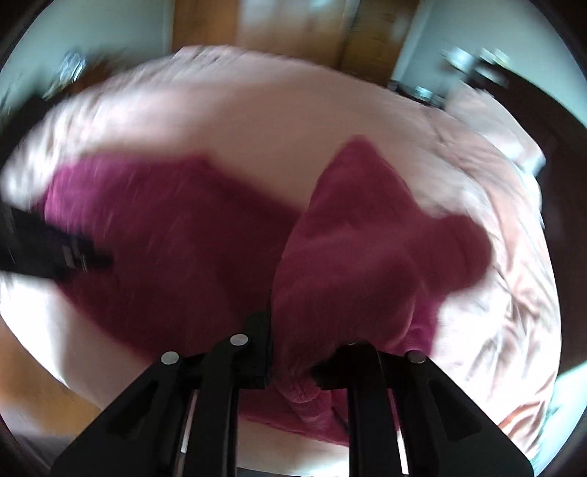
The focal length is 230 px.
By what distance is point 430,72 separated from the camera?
143.8cm

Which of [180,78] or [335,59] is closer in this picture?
[180,78]

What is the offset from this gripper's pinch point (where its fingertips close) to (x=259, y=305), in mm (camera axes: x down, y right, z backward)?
(31, -34, -98)

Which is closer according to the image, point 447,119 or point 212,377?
point 212,377

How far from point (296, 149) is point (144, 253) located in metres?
0.308

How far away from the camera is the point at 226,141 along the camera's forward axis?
0.378m

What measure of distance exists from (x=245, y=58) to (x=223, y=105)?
3.136 feet

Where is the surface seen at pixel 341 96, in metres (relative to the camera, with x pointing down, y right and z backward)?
(-0.609, 0.213, -0.795)

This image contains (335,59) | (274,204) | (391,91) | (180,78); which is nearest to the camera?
(274,204)

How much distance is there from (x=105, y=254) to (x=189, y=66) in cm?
114.8

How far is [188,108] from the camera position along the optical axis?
1.388 ft

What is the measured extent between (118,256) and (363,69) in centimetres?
367.0

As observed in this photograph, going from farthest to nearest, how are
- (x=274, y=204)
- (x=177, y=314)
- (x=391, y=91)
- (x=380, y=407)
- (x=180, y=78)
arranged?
(x=391, y=91)
(x=180, y=78)
(x=274, y=204)
(x=177, y=314)
(x=380, y=407)

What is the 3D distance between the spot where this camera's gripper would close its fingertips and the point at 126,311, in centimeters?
19.9

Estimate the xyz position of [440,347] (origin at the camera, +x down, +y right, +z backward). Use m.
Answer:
(0.156, 0.217, -0.249)

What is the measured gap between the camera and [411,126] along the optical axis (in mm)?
797

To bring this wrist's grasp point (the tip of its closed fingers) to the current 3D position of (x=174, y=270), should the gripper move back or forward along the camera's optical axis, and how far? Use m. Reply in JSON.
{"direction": "forward", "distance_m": 0.100}

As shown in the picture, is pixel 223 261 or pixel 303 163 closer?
pixel 223 261

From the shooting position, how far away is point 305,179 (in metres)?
0.357

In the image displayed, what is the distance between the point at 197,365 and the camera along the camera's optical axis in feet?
0.242

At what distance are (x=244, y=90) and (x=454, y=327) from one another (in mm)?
853

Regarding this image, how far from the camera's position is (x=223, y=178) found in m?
0.314

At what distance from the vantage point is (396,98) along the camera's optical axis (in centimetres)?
105.3

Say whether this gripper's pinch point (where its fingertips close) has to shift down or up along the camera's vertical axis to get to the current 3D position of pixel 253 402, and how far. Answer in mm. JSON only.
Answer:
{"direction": "down", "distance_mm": 111}

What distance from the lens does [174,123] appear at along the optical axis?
1.267 feet

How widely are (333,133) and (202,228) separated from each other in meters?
0.349

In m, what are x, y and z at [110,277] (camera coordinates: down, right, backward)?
(0.045, -0.218, -0.205)
